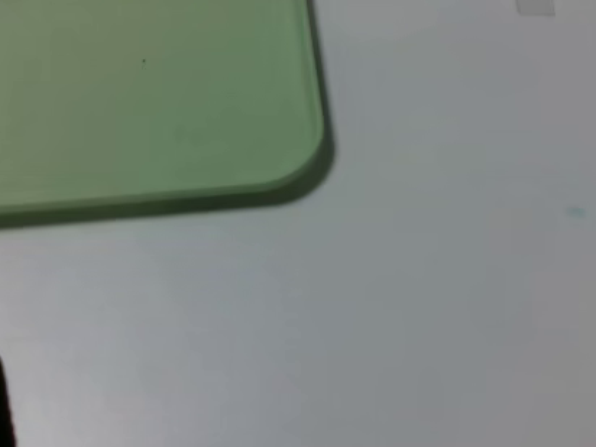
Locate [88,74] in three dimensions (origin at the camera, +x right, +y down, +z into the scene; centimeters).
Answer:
(-10.3, -7.4, 43.4)

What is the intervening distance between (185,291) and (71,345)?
5.1 centimetres

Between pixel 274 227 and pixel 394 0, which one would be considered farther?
pixel 394 0

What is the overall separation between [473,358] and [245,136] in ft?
0.477

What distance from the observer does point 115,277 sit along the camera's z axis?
1.259ft

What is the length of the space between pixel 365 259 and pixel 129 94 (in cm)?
14.2

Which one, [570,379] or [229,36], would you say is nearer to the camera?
[570,379]

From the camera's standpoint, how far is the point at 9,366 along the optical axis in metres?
0.363

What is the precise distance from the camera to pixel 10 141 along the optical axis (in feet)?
1.358

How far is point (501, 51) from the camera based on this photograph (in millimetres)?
446

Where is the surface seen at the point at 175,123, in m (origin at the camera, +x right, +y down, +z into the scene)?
(-0.059, -0.048, 0.419)

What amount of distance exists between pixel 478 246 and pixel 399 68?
10.5 cm

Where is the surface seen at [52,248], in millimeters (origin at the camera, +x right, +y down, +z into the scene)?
(-108, 11, 390)

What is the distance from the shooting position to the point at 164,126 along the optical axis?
0.418 metres

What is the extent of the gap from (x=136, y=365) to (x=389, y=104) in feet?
0.569

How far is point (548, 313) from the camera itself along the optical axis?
0.377m

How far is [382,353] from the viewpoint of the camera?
0.368 metres

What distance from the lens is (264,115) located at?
42.2 cm

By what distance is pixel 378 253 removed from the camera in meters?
0.390

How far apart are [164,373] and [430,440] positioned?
110mm

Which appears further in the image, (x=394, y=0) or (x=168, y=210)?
(x=394, y=0)
